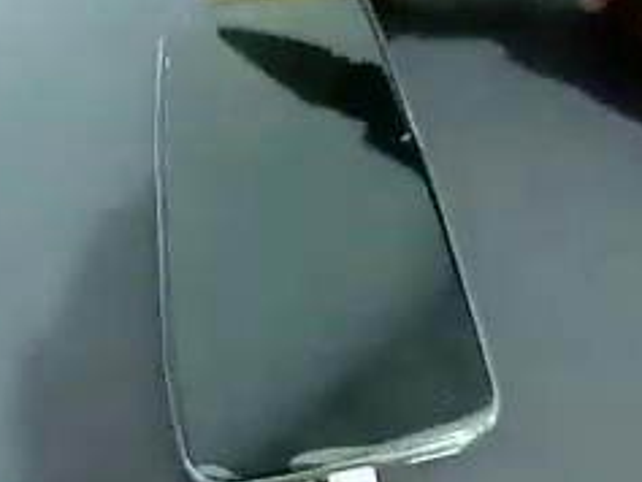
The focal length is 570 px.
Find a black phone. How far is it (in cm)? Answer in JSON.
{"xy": [326, 347], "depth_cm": 14.7}
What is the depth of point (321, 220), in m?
0.161
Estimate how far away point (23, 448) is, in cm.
14.1
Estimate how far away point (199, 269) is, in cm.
15.9
